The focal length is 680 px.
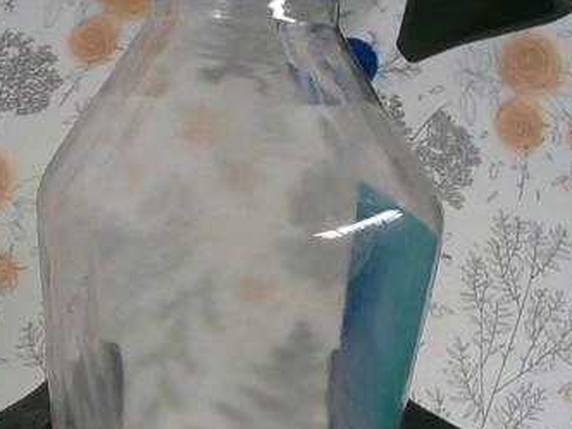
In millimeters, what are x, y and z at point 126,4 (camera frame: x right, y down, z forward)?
(-94, -123, 399)

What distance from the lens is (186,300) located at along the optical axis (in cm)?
7.7

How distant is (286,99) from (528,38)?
1.253 ft

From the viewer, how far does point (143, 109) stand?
8.2cm

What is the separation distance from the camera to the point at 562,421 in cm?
35.9

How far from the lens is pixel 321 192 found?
0.263 ft

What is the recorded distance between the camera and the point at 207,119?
8.1cm

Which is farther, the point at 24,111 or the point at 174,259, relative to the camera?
the point at 24,111

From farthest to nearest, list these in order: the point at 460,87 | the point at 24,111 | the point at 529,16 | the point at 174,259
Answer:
the point at 460,87, the point at 24,111, the point at 529,16, the point at 174,259

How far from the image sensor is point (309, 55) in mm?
88

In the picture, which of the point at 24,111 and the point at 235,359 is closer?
the point at 235,359

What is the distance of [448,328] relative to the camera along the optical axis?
14.40 inches

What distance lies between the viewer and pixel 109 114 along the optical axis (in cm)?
8.5

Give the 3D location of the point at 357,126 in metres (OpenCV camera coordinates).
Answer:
(0.009, -0.011, 0.087)

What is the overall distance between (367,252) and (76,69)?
0.339m

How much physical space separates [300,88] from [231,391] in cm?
3.8

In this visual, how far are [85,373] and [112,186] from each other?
0.024 m

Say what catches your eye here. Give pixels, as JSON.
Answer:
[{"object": "clear bottle", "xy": [226, 257]}]
